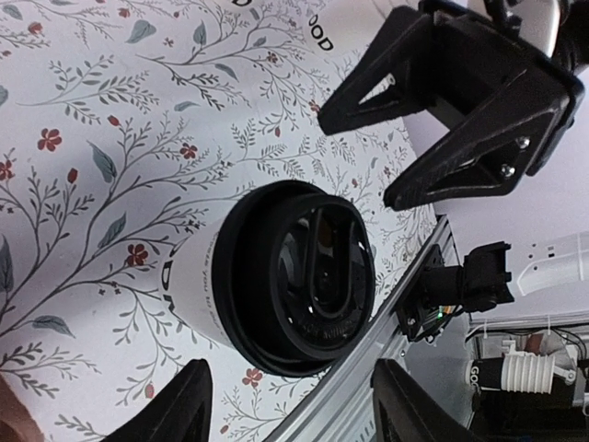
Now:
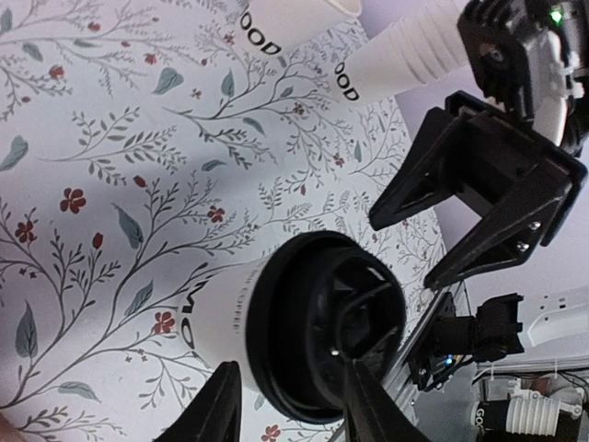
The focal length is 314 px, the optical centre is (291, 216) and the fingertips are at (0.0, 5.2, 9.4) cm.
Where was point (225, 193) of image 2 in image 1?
[198, 132]
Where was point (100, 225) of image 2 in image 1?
[75, 161]
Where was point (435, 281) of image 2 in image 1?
[397, 196]
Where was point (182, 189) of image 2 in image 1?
[155, 127]
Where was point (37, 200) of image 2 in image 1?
[16, 140]
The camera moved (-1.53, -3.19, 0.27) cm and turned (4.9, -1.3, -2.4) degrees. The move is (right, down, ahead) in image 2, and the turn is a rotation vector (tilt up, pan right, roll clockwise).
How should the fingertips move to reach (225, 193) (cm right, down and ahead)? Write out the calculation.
Same point in image 1: (198, 132)
Lens distortion: too large to triangulate
Estimated depth ≈ 24.0 cm
Right of the camera = (x - centre x) · depth / focal length = (225 - 291) · 24.0 / 314 = -5.0 cm
Down from the camera = (y - centre y) · depth / focal length = (193 - 216) · 24.0 / 314 = -1.8 cm
From the fingertips = (right, down, depth) - fingertips = (-5.0, -1.8, 24.0) - (0.0, 5.2, 9.4) = (-5.0, -7.0, 14.6) cm
If I closed now, would that point be between the fingertips? no
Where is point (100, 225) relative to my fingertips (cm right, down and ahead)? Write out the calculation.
Same point in image 1: (75, 161)
Lens distortion: too large to triangulate
Estimated depth ≈ 16.9 cm
Right of the camera ≈ -11.8 cm
Down from the camera ≈ 0.5 cm
From the fingertips = (right, down, depth) - fingertips = (-11.8, 0.5, 16.9) - (0.0, 5.2, 9.4) = (-11.8, -4.7, 7.5) cm
If I closed now, would that point be between the fingertips? no
